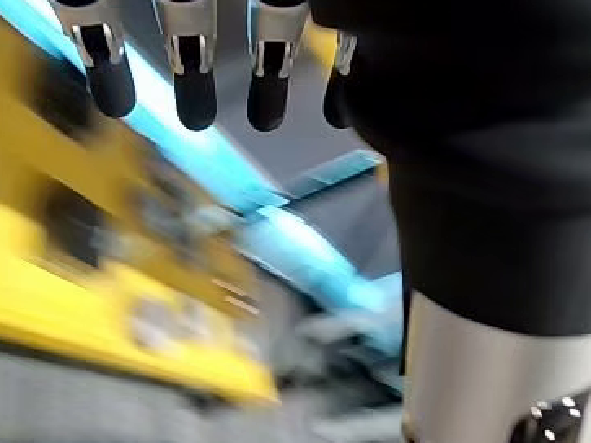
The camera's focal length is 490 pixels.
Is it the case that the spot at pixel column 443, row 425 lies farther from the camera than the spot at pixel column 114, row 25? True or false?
False
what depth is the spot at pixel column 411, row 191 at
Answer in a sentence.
Looking through the camera, the spot at pixel column 411, row 191 is about 69 mm away.
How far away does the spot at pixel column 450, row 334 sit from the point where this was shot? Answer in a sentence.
The estimated depth of the spot at pixel column 450, row 334 from the camera is 75 mm.
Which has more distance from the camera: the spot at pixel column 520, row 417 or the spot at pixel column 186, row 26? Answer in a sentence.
Of the spot at pixel column 186, row 26 and the spot at pixel column 520, row 417, the one sitting further away is the spot at pixel column 186, row 26.
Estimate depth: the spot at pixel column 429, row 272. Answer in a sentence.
Measured from the camera, the spot at pixel column 429, row 272 is 73 mm away.
